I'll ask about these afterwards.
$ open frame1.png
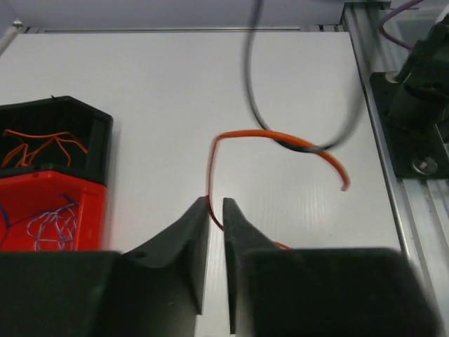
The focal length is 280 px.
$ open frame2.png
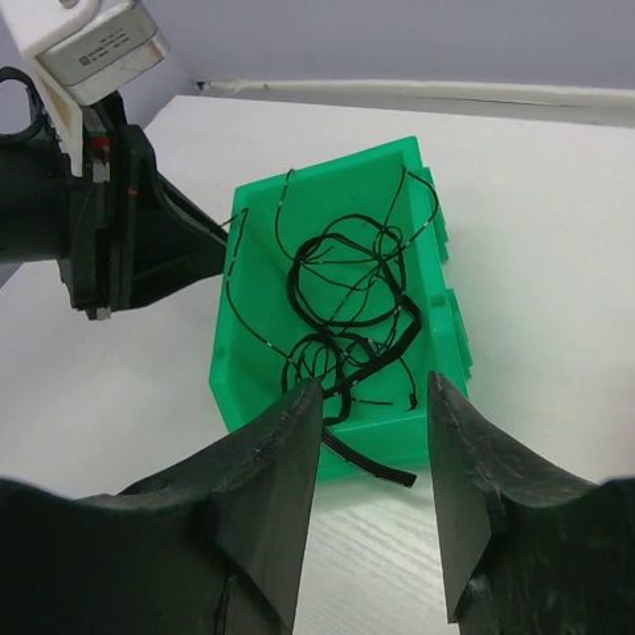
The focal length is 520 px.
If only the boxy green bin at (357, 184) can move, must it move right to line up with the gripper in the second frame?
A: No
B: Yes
B
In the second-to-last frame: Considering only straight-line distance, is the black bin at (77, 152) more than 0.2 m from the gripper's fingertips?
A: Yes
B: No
A
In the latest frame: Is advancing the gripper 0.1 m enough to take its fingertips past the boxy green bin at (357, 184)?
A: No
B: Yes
A
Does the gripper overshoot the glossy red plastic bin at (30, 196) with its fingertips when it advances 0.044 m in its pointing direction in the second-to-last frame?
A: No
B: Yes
A
